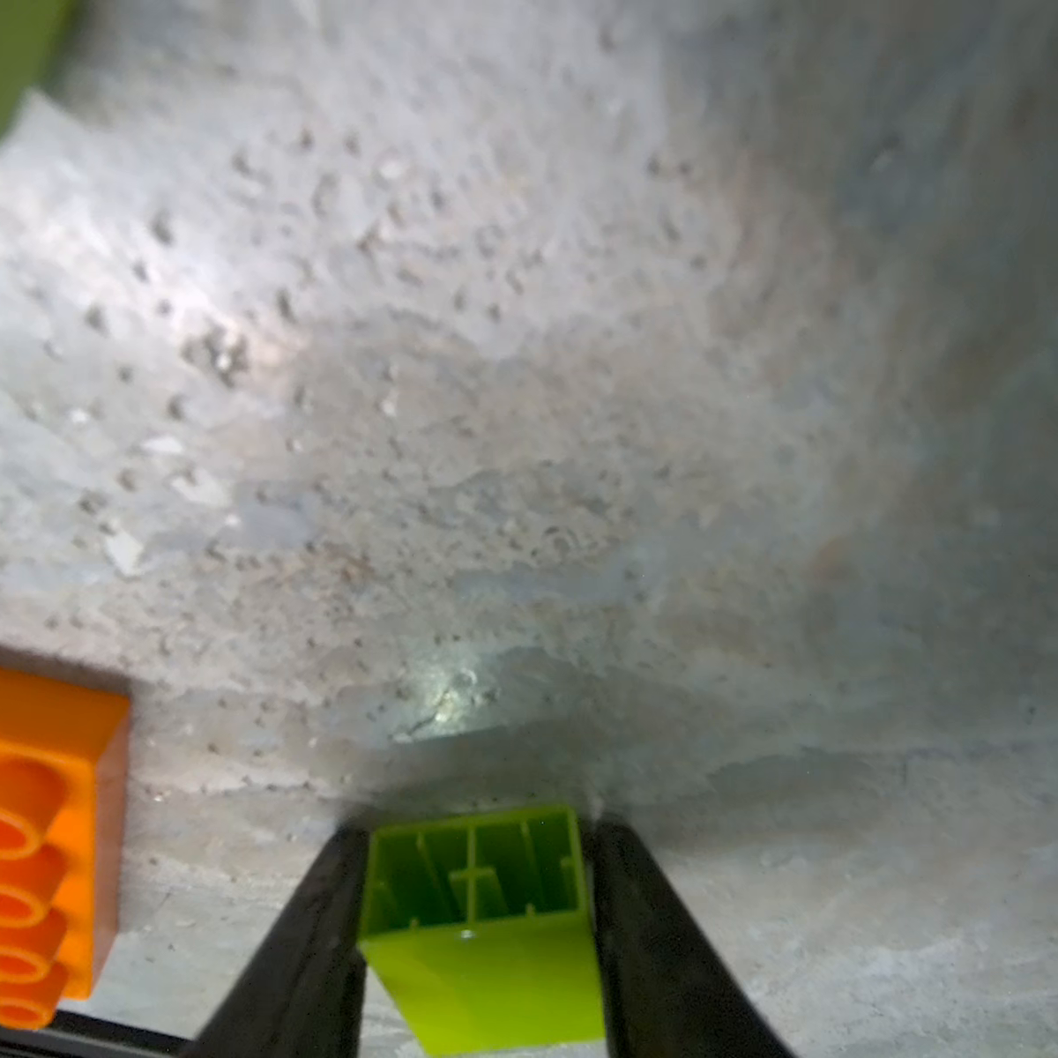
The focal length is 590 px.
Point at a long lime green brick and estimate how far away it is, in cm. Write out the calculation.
Pixel: (474, 916)
Opposite edges: (360, 946), (590, 921)
Apparent size = sqrt((590 - 360)^2 + (946 - 921)^2) = 231 px
Physical size: about 3.1 cm
Distance = focal length * physical size / apparent size = 590 * 3.1 / 231 = 7.9 cm
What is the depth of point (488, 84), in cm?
4.4
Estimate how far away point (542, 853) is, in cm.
8.6
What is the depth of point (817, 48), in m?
0.044
